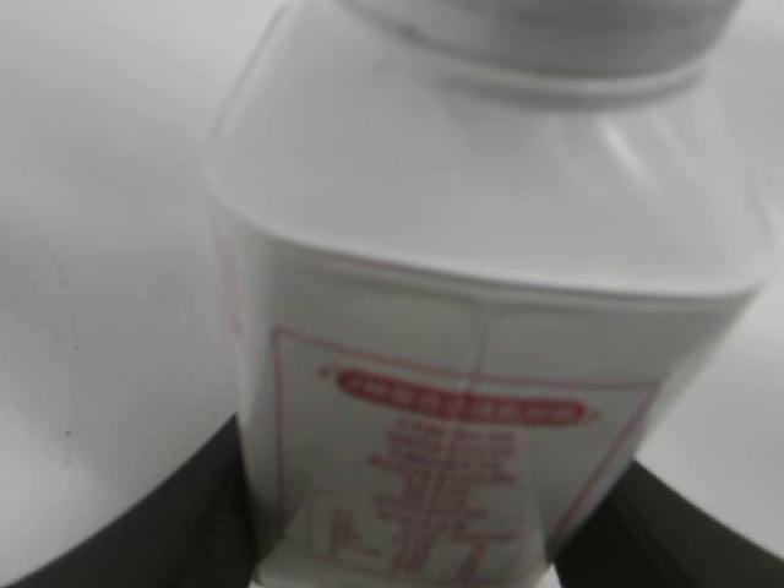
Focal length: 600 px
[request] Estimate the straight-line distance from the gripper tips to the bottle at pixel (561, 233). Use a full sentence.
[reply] The bottle is located 3.7 inches from the end effector's fingertips.
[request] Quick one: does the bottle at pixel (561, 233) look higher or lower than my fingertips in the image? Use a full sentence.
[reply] In the image, the bottle at pixel (561, 233) appears higher than the fingertips.
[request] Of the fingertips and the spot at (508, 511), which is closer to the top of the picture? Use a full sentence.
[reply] The fingertips are closer to the top edge than the spot at (508, 511).
